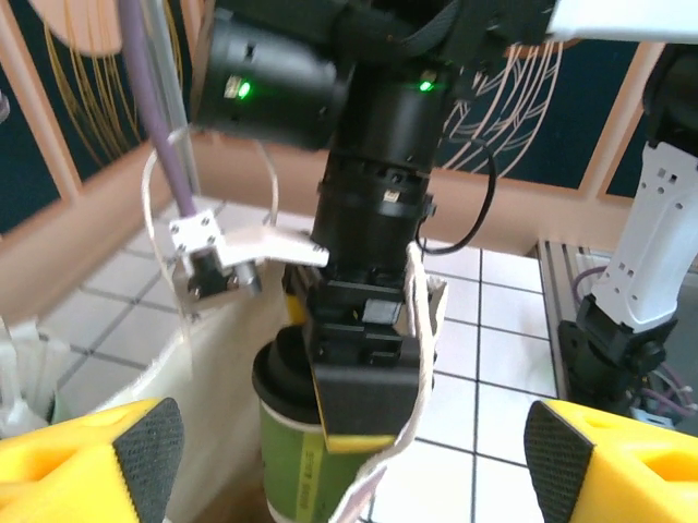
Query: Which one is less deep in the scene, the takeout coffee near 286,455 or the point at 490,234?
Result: takeout coffee near 286,455
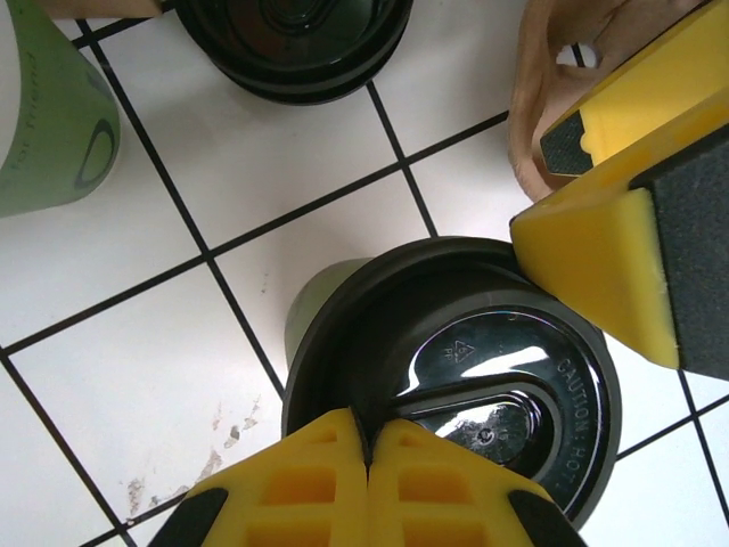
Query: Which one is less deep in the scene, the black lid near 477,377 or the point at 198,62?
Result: black lid near 477,377
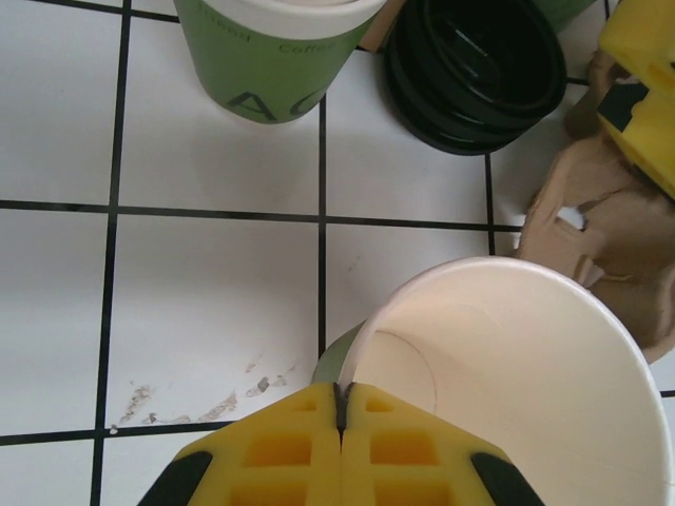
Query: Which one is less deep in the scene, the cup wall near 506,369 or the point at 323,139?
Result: cup wall near 506,369
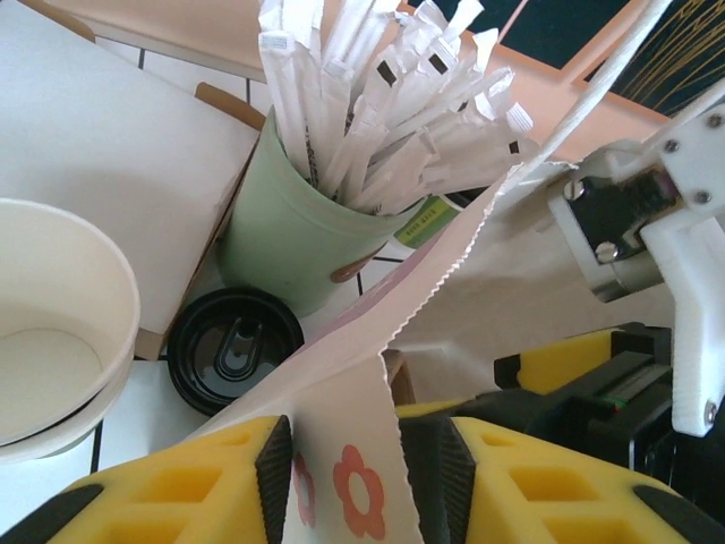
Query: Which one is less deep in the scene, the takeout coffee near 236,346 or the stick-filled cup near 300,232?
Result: stick-filled cup
